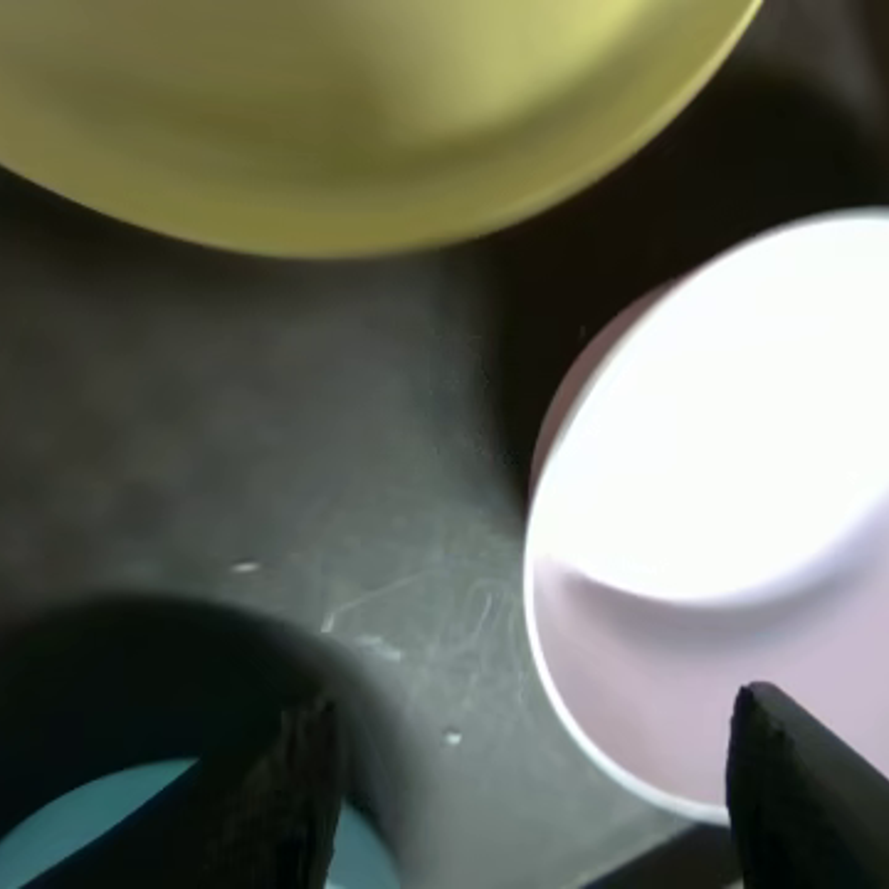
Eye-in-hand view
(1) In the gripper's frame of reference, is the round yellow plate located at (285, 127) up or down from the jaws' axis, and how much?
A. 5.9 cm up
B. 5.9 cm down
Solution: A
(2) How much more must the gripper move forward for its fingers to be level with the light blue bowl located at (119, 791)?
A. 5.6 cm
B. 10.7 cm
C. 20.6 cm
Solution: A
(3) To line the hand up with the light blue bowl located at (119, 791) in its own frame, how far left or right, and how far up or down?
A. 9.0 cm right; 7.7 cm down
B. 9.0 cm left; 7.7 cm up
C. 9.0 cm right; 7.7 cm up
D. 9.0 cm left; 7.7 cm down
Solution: D
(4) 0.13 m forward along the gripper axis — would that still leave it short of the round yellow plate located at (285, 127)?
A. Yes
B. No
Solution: B
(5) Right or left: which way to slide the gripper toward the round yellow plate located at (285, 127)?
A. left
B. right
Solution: A
